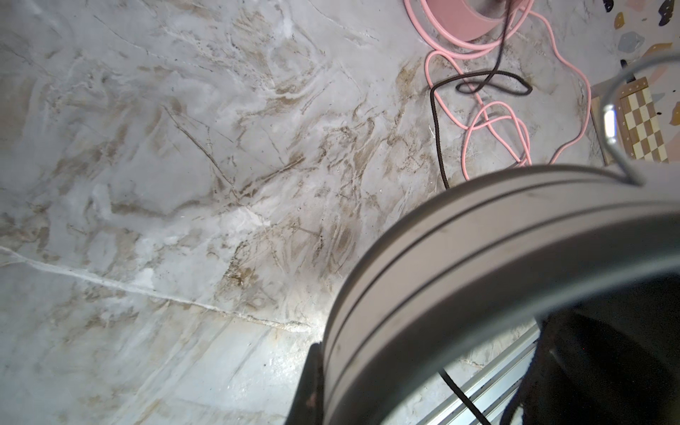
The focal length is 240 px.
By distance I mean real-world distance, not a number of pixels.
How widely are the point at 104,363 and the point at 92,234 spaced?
104 mm

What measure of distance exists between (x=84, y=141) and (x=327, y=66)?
0.245 meters

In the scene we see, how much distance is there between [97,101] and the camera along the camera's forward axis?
0.699 ft

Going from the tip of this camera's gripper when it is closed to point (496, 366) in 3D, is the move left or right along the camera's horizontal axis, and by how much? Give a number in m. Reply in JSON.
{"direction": "right", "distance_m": 0.227}

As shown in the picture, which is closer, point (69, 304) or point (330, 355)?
point (330, 355)

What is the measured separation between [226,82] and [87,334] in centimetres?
24.8

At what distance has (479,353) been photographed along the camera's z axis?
0.329 m

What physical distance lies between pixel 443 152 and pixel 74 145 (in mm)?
393

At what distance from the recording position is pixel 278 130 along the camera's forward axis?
26.0 cm

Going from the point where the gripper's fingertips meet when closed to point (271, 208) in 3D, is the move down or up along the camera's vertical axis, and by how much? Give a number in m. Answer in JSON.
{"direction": "up", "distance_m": 0.066}

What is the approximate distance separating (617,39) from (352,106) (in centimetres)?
59.0

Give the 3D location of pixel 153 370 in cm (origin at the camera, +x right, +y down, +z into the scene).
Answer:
(-16.5, 12.4, 21.6)

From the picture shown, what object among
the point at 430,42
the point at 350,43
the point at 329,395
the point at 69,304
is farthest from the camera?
the point at 430,42

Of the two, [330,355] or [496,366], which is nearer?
[330,355]

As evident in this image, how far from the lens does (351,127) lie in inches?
11.28

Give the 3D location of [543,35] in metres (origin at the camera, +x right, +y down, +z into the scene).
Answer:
(0.347, -0.294, 0.400)

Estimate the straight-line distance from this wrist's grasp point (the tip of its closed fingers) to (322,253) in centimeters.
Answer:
17.6

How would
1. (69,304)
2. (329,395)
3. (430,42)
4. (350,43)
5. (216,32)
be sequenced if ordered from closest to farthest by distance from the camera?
1. (329,395)
2. (69,304)
3. (216,32)
4. (350,43)
5. (430,42)

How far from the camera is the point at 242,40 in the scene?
25.3cm

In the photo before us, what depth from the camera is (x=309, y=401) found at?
6.8 cm

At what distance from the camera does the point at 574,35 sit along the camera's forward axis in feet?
1.396

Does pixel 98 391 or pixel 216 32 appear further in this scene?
pixel 216 32

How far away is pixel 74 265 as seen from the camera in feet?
0.665

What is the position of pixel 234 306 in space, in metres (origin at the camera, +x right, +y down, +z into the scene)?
(-0.101, 0.077, 0.239)

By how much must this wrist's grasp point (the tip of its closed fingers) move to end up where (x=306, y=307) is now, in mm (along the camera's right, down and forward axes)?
(-31, 35, 166)

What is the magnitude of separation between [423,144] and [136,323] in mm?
361

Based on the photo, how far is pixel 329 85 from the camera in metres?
0.280
